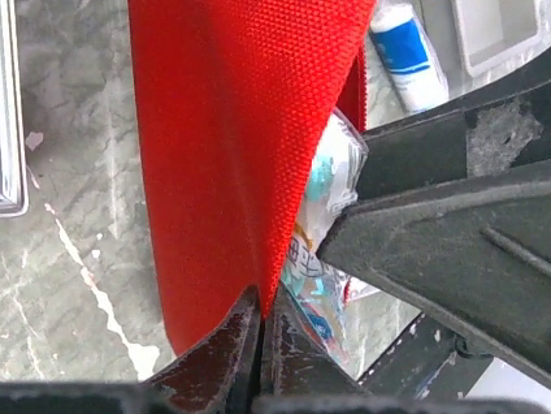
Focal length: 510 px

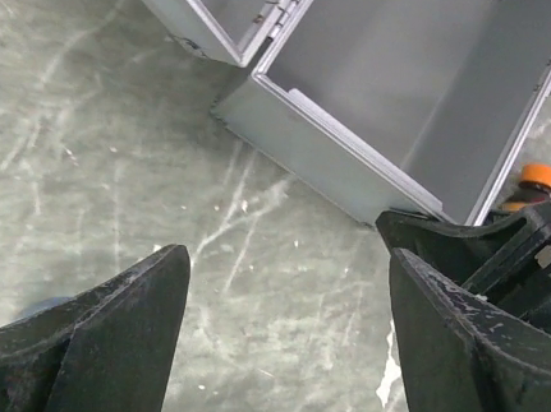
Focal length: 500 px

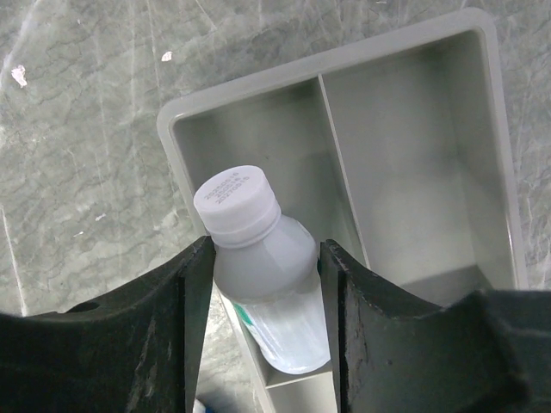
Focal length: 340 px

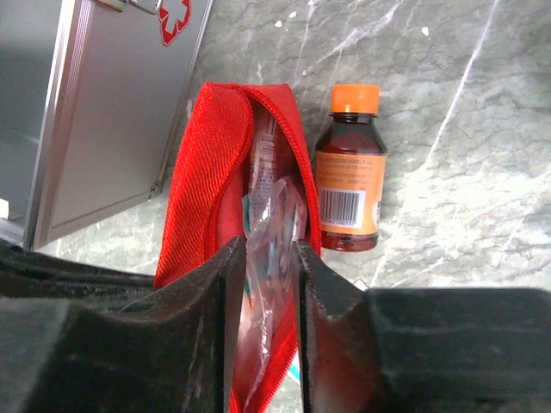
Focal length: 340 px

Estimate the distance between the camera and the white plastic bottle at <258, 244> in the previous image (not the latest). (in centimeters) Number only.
13.3
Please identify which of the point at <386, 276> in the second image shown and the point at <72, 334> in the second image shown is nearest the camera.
point at <72, 334> in the second image shown
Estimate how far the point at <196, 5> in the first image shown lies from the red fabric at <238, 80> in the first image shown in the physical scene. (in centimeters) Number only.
2.4
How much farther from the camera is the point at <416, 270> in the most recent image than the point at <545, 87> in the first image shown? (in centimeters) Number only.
10.7
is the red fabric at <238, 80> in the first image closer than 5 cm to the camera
no
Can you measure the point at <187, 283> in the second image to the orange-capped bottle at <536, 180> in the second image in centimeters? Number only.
36.3
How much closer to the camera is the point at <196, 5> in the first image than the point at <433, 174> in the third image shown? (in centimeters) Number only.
5.9
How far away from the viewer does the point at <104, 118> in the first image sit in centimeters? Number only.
25.4
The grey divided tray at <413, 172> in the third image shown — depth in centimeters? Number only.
18.2
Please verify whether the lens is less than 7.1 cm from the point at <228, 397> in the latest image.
no
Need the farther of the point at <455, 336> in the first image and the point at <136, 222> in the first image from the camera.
point at <455, 336> in the first image
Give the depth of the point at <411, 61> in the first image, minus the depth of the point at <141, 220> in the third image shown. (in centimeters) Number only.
17.9
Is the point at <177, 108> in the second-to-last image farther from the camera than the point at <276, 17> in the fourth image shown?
no
